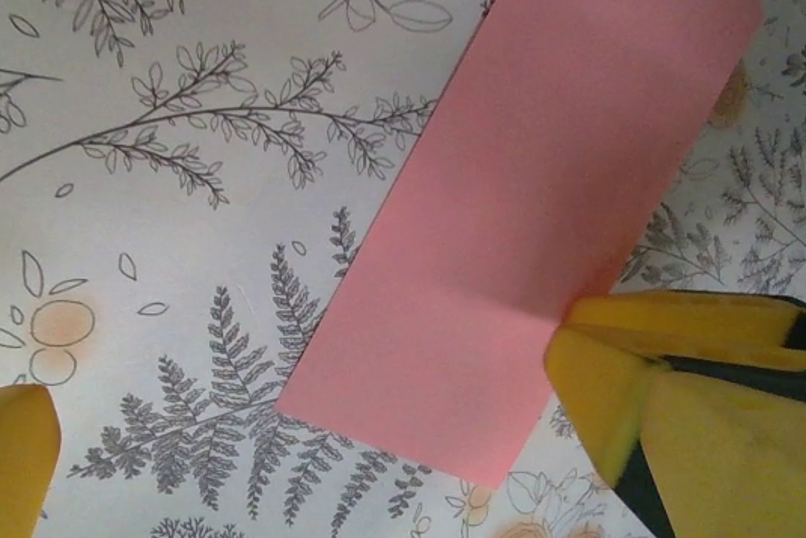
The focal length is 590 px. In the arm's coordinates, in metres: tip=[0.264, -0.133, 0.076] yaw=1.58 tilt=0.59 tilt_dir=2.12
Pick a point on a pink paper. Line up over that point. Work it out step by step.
Pink paper: pixel (604, 53)
Going straight down, the gripper lands at: (222, 299)
Offset right in the image ≈ 0.134 m
Offset up in the image ≈ 0.063 m
Image right, in the arm's axes = (cos(yaw), sin(yaw)) = (cos(1.58), sin(1.58)) = (-0.009, 1.000)
Image up, in the arm's axes = (-sin(yaw), cos(yaw)) = (-1.000, -0.009)
Move = offset right * image right + offset up * image up = 0.134 * (-0.009, 1.000) + 0.063 * (-1.000, -0.009) = (-0.064, 0.133) m
Target = tip + move = (0.264, -0.133) + (-0.064, 0.133) = (0.200, 0.000) m
Length of the move = sqrt((-0.064)^2 + 0.133^2) = 0.148 m
Lined up before the move (within 0.02 m)? 0.148 >= 0.02, so no
